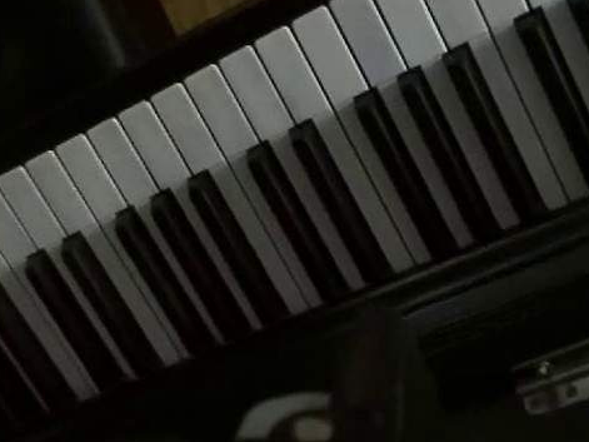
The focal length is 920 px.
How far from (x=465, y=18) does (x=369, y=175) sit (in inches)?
3.94

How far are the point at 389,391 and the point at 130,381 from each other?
1.589 feet

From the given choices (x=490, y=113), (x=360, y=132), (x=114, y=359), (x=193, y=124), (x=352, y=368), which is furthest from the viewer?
(x=114, y=359)

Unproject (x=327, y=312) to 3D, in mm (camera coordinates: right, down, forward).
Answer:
(19, 52, 523)

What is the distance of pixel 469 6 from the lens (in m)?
0.451

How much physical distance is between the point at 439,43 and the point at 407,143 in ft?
0.183

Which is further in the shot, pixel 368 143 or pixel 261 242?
pixel 261 242

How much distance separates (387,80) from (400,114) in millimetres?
19

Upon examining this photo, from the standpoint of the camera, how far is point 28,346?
61.6 cm

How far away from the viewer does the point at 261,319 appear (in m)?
0.549

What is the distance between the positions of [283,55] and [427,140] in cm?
8.8

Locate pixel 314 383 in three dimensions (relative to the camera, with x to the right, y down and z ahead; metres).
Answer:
(0.011, 0.083, 0.474)

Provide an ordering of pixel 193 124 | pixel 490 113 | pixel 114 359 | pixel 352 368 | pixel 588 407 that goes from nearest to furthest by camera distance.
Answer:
pixel 352 368 < pixel 588 407 < pixel 490 113 < pixel 193 124 < pixel 114 359

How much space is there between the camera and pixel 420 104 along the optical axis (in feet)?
1.541

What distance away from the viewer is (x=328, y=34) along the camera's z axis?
0.481 meters

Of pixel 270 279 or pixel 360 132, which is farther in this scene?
pixel 270 279

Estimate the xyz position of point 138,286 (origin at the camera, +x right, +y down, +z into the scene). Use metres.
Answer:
(-0.090, 0.039, 0.574)

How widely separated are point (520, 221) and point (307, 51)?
0.143 m

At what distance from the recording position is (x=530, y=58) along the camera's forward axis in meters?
0.446

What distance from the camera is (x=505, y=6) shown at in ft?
1.457

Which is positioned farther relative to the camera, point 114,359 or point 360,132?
point 114,359

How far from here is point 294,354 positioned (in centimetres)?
50.6

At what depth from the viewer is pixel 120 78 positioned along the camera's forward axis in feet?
1.791
